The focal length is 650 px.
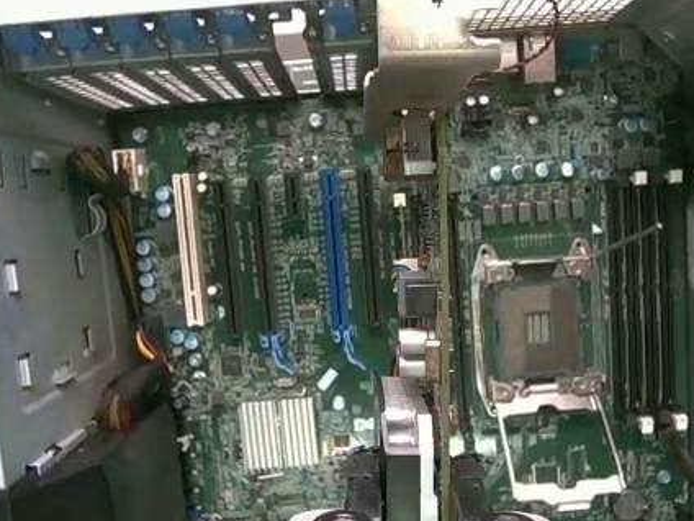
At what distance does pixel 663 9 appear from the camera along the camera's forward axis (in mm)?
285

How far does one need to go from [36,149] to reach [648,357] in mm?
344

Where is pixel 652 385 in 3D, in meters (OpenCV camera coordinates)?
(0.183, 0.075, 0.374)

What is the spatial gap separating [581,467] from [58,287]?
1.011ft

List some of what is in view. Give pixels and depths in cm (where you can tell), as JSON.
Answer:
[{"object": "gpu", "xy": [419, 371]}, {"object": "CPU socket", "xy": [536, 330], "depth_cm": 37.4}]

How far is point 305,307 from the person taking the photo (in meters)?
0.378

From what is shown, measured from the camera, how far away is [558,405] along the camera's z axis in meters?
0.366

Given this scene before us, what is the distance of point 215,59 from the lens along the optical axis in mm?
273

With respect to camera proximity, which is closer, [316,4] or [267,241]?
[316,4]

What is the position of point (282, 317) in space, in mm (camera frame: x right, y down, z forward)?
(-37, 33, 378)

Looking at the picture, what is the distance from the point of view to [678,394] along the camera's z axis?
37.6 cm

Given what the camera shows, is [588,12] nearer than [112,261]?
Yes

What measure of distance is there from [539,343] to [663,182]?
116 millimetres

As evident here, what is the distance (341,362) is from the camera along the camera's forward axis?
0.379m

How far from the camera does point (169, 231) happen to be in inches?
14.72

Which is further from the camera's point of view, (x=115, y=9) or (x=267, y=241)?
(x=267, y=241)

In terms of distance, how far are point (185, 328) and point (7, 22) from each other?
196 millimetres

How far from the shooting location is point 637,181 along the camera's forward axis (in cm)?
35.0
